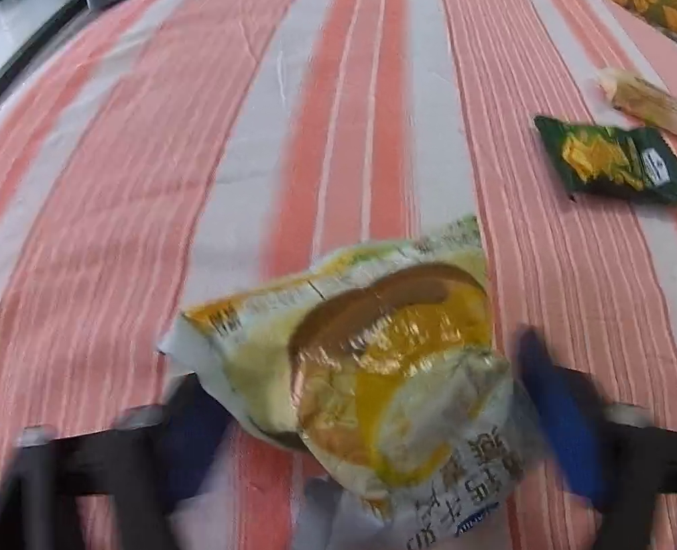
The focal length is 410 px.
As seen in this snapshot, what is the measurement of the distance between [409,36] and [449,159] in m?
0.106

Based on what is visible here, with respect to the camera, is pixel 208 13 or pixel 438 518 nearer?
pixel 438 518

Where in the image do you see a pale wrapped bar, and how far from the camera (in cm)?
(656, 105), 17.9 cm

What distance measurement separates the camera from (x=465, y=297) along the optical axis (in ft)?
0.291

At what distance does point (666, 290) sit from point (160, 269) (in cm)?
20.4

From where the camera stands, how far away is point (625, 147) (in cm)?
15.6

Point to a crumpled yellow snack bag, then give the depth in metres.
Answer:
(381, 380), 0.079 metres

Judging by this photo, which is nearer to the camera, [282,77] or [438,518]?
[438,518]

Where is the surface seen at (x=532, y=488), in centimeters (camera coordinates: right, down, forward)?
(5.6, 6.7, 10.3)

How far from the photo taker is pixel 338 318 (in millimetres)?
85

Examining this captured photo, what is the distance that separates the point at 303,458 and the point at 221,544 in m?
0.037

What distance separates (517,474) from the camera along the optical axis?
0.296 ft

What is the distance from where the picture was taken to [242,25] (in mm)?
216

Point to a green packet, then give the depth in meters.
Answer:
[616,169], 0.150 meters

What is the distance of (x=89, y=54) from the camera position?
206mm

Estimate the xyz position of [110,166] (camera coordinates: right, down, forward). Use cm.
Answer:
(-10.4, -4.5, 16.0)

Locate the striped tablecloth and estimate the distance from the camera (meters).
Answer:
(321, 119), 0.176 meters

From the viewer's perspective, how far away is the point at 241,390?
3.19 inches

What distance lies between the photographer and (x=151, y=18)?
0.224m

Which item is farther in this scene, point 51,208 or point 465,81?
point 465,81

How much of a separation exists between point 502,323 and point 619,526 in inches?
3.56
